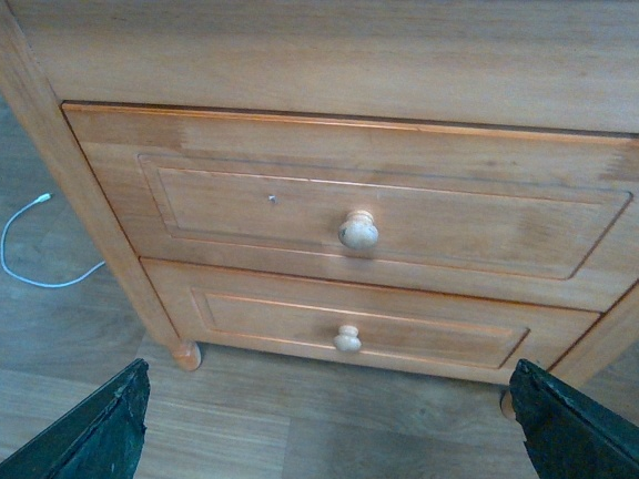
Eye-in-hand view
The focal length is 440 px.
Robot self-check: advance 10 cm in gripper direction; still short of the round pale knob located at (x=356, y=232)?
yes

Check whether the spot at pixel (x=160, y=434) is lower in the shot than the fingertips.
Yes.

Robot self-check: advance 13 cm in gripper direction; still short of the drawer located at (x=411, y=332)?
yes

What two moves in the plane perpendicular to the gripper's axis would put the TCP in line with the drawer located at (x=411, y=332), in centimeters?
To center the drawer located at (x=411, y=332) on the tool axis, the gripper moves 10.3 cm right and 17.3 cm down.

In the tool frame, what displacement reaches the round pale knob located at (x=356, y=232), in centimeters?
The hand-frame displacement from the fingertips to the round pale knob located at (x=356, y=232) is 3.6 cm right, 4.6 cm down and 17.4 cm forward.

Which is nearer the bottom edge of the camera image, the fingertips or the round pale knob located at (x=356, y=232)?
The fingertips are nearer the bottom of the camera image than the round pale knob located at (x=356, y=232).

